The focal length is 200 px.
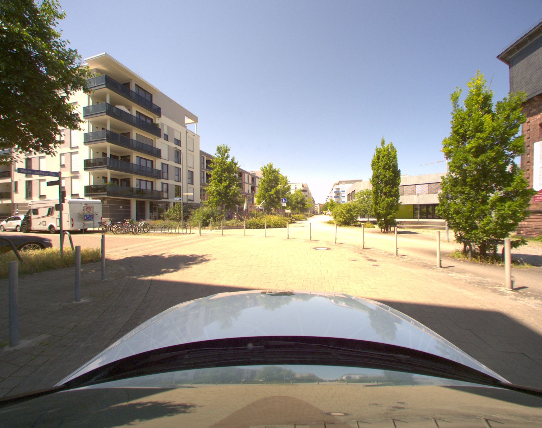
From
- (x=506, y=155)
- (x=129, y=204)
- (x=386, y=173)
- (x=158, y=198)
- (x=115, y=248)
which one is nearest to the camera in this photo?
(x=506, y=155)

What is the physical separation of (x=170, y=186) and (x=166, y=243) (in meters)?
22.8

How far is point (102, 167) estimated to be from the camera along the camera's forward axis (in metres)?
21.3

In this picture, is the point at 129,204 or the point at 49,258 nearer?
the point at 49,258

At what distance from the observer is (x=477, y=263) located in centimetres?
575

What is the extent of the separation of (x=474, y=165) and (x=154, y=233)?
704 inches

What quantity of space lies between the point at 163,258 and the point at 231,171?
15.6m

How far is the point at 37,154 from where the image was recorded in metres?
6.63

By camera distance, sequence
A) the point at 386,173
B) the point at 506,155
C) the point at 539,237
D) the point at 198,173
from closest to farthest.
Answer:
the point at 506,155 < the point at 386,173 < the point at 539,237 < the point at 198,173

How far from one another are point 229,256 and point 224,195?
1514 centimetres

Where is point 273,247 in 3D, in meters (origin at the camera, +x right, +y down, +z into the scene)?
(-0.05, 1.51, 9.07)

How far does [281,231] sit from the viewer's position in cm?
1625

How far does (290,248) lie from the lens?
8556 millimetres

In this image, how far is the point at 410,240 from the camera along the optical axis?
1041 centimetres

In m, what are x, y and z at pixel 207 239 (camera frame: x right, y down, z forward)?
(-3.93, 1.56, 11.85)

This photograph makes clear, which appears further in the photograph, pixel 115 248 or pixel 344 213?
pixel 344 213

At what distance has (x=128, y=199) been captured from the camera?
83.8ft

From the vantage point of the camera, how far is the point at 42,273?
5461 mm

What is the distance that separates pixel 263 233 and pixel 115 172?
20.3 m

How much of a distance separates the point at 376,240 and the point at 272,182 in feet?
70.2

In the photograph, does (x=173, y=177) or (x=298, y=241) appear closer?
(x=298, y=241)

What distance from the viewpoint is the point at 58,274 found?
212 inches

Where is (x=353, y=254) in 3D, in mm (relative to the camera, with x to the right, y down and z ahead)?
(2817, 1462, 7219)
